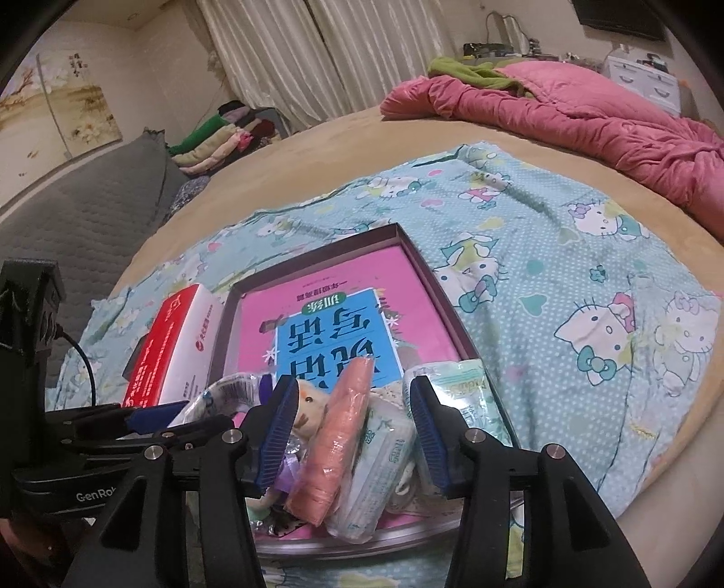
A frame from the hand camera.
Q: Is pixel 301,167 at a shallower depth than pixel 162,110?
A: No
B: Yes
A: B
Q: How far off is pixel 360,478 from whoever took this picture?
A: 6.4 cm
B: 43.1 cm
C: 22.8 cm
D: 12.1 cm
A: D
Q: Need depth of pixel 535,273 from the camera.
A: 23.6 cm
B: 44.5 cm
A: A
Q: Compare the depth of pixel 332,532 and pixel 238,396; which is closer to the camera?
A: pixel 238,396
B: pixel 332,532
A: B
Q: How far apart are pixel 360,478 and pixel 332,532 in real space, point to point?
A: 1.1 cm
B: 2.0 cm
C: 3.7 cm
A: C
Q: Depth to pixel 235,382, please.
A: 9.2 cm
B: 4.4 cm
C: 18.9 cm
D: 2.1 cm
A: C
